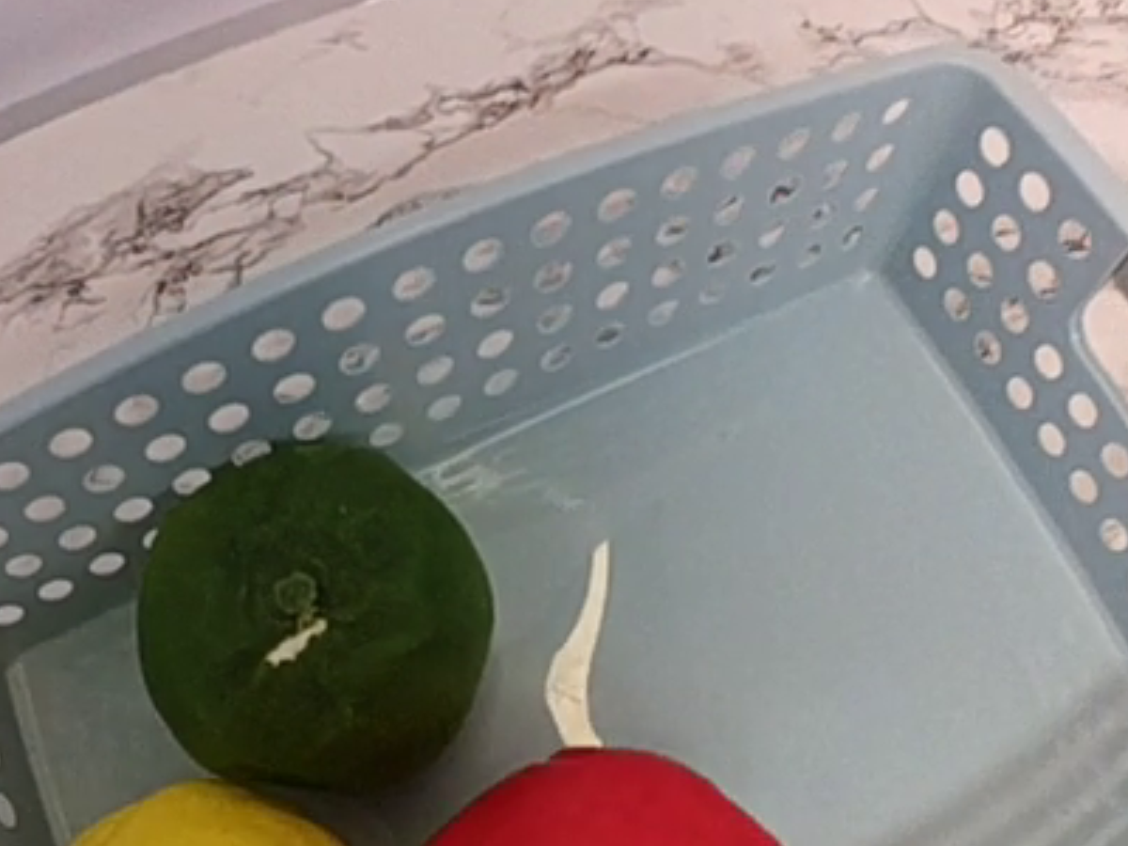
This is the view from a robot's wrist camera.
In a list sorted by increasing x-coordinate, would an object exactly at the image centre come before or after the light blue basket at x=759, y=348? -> Before.
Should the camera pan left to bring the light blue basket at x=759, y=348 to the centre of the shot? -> No.
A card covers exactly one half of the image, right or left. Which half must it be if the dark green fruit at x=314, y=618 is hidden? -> Left.
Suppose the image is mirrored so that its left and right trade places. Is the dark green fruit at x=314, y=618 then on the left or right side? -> Right.
